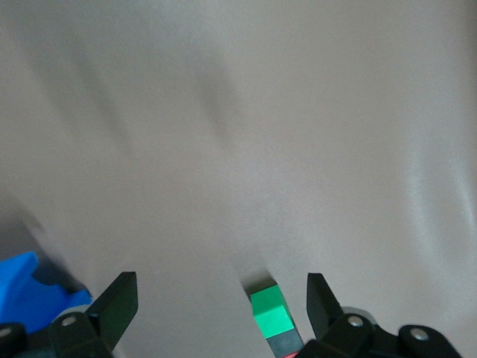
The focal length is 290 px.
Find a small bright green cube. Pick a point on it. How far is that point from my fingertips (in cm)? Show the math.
Where the fingertips would meet: at (222, 291), depth: about 16.4 cm
Small bright green cube: at (272, 316), depth: about 29.9 cm
Forward = object depth - fingertip depth = 29.9 - 16.4 = 13.5 cm
Right of the fingertips: about 4.4 cm
Down from the fingertips: about 7.8 cm
Straight-line distance = sqrt(forward^2 + right^2 + down^2) = sqrt(13.5^2 + 4.4^2 + 7.8^2) = 16.2 cm
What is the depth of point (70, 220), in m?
0.29
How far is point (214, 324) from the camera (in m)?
0.34
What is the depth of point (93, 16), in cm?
24.5
